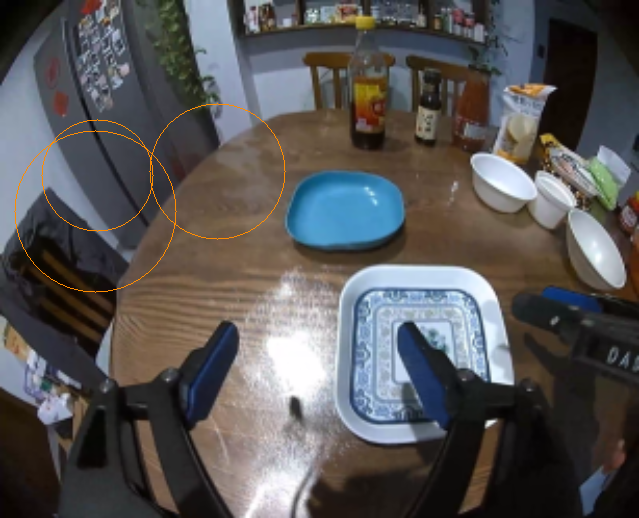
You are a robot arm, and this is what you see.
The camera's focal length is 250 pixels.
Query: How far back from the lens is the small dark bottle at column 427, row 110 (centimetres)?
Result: 35.1 centimeters
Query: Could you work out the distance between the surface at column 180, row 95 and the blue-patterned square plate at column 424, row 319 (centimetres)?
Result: 131.1 centimeters
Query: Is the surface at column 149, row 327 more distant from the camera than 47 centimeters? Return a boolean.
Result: False
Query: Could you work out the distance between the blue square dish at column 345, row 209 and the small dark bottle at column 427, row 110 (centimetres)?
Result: 26.9 centimeters
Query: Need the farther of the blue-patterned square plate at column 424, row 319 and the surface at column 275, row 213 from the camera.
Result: The surface at column 275, row 213
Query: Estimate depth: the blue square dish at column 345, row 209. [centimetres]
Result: 29.7 centimeters
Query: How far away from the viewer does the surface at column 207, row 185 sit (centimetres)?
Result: 37.8 centimeters
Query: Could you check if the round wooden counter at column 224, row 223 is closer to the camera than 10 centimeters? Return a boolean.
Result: False
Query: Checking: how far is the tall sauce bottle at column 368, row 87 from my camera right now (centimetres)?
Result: 30.5 centimeters
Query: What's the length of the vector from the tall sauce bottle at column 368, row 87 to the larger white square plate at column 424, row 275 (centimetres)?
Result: 29.7 centimeters
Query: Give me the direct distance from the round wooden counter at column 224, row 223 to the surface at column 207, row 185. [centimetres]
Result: 12.7 centimeters
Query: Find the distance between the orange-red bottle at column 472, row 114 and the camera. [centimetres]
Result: 33.2 centimeters
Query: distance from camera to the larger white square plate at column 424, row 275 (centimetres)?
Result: 20.8 centimeters
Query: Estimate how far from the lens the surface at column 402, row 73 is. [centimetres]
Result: 102.0 centimeters
